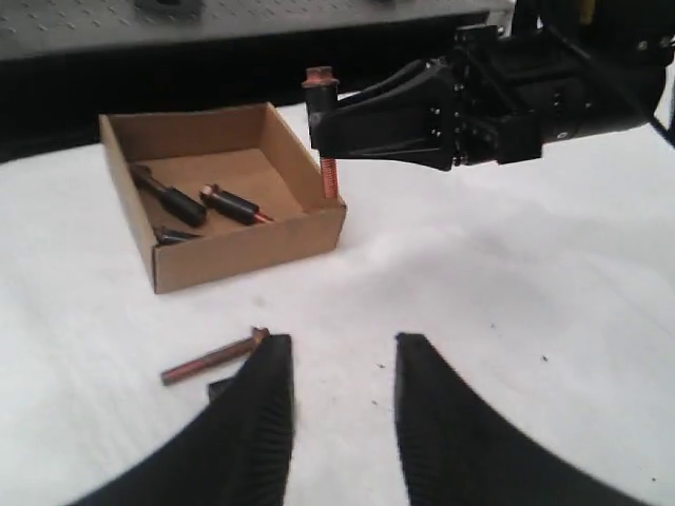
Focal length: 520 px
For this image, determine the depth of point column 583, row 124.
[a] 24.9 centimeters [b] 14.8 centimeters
a
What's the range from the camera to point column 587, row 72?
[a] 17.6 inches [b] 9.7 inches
b
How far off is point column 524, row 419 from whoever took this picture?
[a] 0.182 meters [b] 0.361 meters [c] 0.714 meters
b
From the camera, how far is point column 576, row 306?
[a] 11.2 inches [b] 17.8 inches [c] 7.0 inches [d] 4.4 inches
b
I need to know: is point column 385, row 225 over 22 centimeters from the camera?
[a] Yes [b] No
a
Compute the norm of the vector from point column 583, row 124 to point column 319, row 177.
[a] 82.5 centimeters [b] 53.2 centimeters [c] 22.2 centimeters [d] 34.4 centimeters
c
